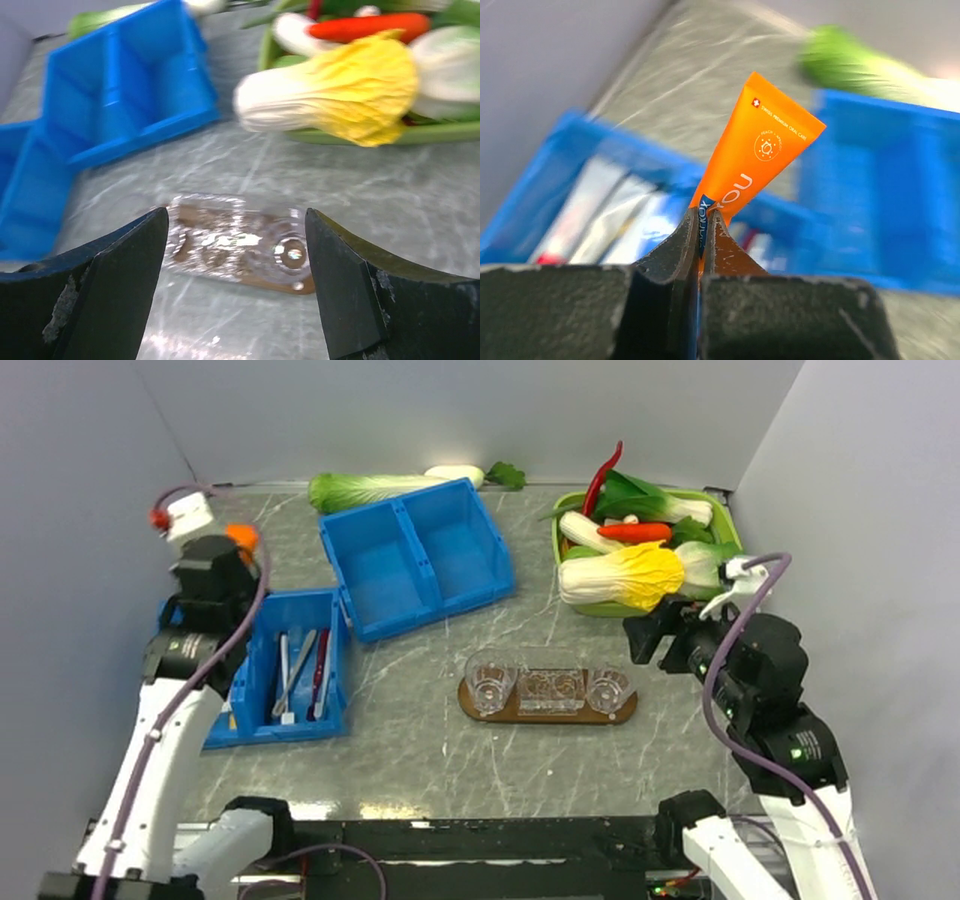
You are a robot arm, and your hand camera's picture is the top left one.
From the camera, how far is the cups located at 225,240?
The camera is 42.6 cm from the cups located at 225,240.
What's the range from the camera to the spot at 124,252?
About 9.7 cm.
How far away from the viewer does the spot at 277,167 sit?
47.2 cm from the camera.
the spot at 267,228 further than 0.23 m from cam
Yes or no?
Yes
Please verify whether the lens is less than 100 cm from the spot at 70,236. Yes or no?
Yes
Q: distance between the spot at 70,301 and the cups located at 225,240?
Best guess: 36.3 cm.
